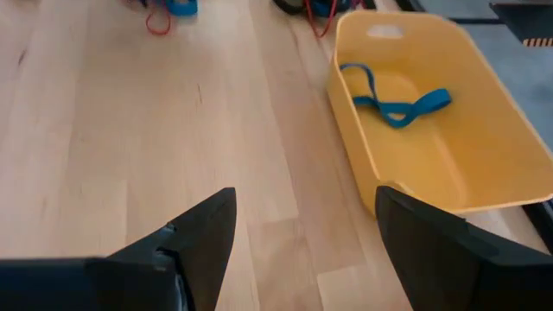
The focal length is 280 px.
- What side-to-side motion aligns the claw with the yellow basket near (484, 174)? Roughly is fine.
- right 192mm
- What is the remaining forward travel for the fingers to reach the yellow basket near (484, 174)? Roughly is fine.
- ~151mm
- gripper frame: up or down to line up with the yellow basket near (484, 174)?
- down
